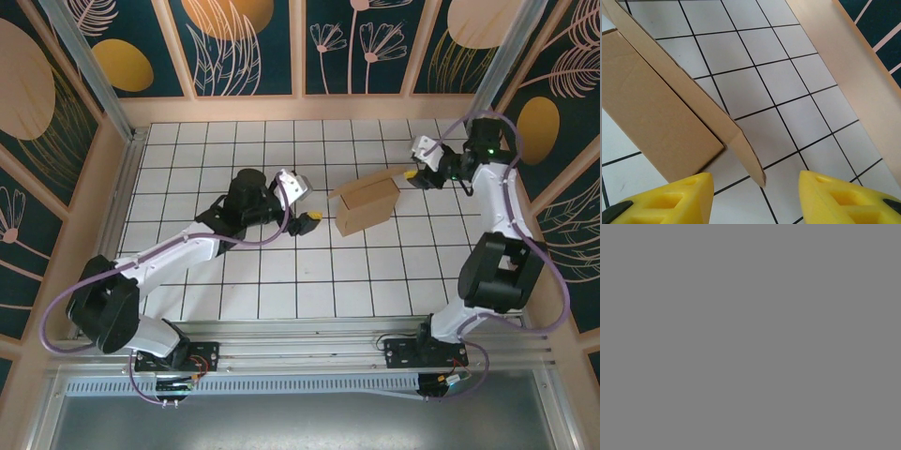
In camera coordinates, the point at (734, 158) has a depth of 0.31 meters.
Looking through the camera, the point at (779, 18) is about 0.49 meters away.
When the point at (676, 33) and the point at (809, 217) are compared by camera distance, the farther is the point at (676, 33).
Measured point to point, the point at (809, 217) and the point at (779, 18) are 0.51 meters apart.
Measured from the camera, the point at (717, 189) is 0.28 meters away.
Relative to the camera, the point at (830, 127) sits at a depth of 0.40 meters.
